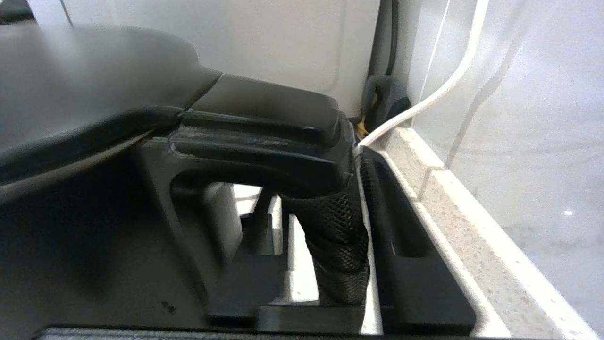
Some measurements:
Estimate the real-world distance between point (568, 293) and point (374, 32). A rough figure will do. Somewhere around 31 cm.
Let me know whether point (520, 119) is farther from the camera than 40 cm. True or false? false
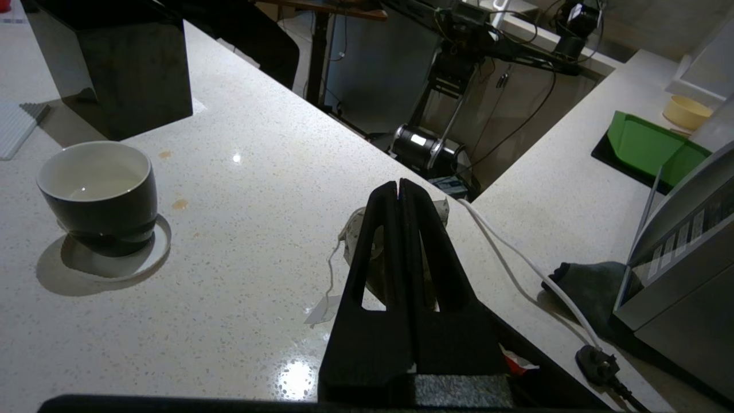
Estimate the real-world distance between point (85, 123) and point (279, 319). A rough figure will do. Somewhere around 43 cm.
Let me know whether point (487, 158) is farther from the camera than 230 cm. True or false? false
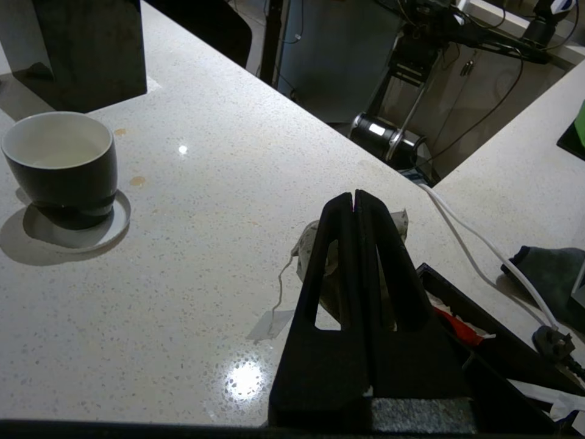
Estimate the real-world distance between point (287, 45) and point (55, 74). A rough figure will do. Somewhere around 169 cm.
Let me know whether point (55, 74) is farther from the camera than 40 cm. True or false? true
